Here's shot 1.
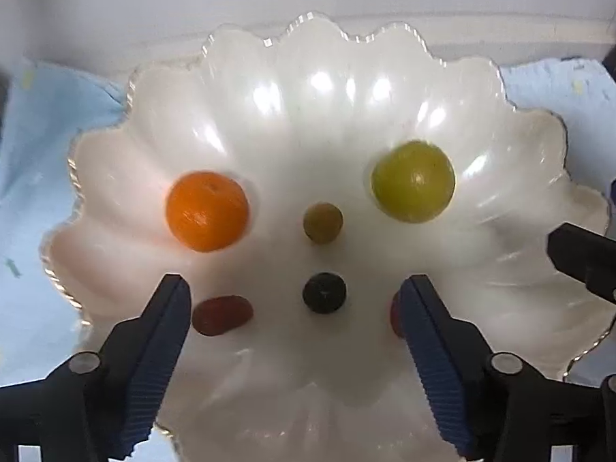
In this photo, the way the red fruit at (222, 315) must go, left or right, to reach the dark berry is right.
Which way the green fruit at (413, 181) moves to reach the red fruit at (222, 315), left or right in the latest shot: left.
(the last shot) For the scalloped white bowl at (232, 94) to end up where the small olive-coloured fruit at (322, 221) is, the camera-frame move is 5.6cm right, 7.8cm down and 4.2cm back.
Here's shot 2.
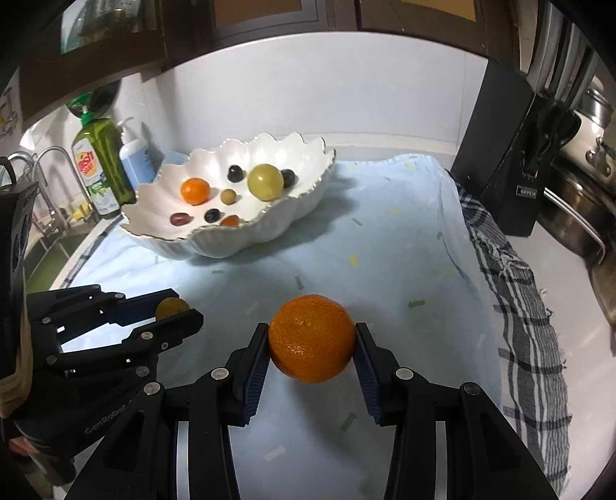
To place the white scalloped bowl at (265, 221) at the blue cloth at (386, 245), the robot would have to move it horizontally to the right in the image.
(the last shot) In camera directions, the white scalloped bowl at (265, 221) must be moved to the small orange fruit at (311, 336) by 3.6cm right, 6.5cm down and 9.0cm back.
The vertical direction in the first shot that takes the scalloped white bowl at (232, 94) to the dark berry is down.
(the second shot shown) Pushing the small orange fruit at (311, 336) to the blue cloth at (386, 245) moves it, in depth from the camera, farther
